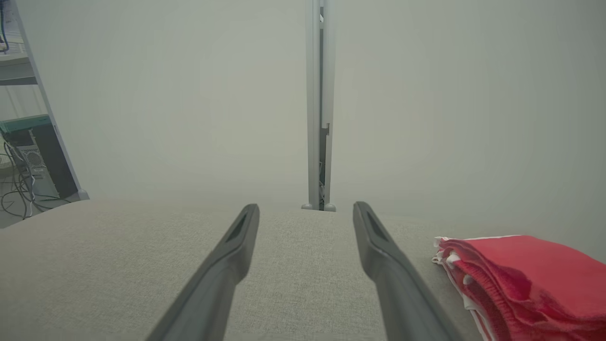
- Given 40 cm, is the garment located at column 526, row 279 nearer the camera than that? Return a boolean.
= true
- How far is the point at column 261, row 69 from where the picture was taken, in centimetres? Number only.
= 66.0
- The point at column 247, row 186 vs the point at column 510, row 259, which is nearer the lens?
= point at column 510, row 259
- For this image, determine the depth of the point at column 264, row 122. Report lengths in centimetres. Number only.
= 71.8
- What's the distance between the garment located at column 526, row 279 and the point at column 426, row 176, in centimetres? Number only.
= 55.3
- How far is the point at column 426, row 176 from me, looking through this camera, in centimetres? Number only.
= 68.0
